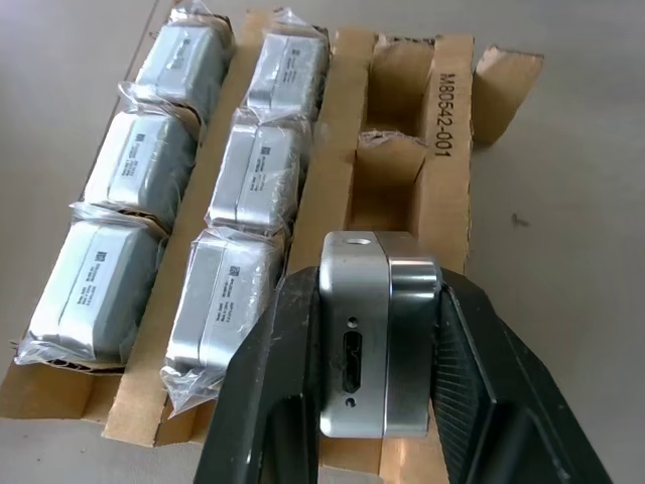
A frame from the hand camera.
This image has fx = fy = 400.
**Give me the depth of pixel column 414, row 103. (Unit: mm)**
181 millimeters

**Give me the depth of pixel column 384, row 188. (Unit: mm)**
165 millimeters

**Give me the depth of the tan cardboard divider tray near column 450, row 121. (Unit: mm)**
156 millimeters

**Give me the depth of pixel column 304, row 147. (Unit: mm)**
146 millimeters

**Give me the depth of pixel column 201, row 183. (Unit: mm)**
146 millimeters

**Give me the depth of pixel column 439, row 120. (Unit: mm)**
157 millimeters

**How far is the tan cardboard divider tray near column 450, row 121 located from pixel column 59, row 332 (mm)?**
155 millimeters

